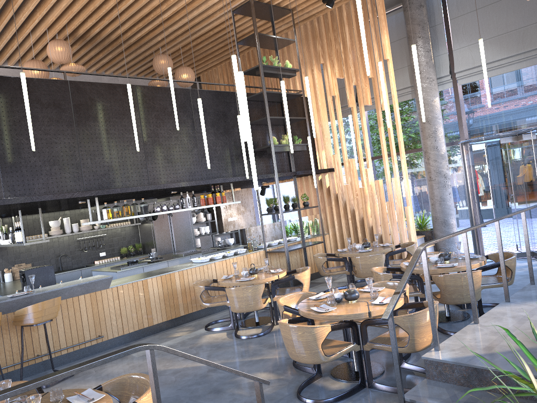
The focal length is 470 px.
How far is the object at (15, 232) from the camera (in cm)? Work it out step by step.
Endpoints: (16, 221), (16, 243)
Real size ≈ 38.2 cm
Apparent size = 243 − 221 = 22 px
Depth = focal length × real size / apparent size = 470 × 38.2 / 22 = 816.1 cm
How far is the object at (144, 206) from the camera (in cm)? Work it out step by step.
Endpoints: (143, 198), (144, 214)
Real size ≈ 27.3 cm
Apparent size = √((144 − 143)² + (214 − 198)²) = 16 px
Depth = focal length × real size / apparent size = 470 × 27.3 / 16 = 801.9 cm
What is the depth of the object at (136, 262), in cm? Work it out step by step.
Endpoints: (127, 263), (143, 260)
Real size ≈ 36.1 cm
Apparent size = √((143 − 127)² + (263 − 260)²) = 16 px
Depth = focal length × real size / apparent size = 470 × 36.1 / 16 = 1060.4 cm
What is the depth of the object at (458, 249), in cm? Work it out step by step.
Endpoints: (458, 241), (457, 259)
Real size ≈ 24.3 cm
Apparent size = √((458 − 457)² + (259 − 241)²) = 18 px
Depth = focal length × real size / apparent size = 470 × 24.3 / 18 = 634.5 cm
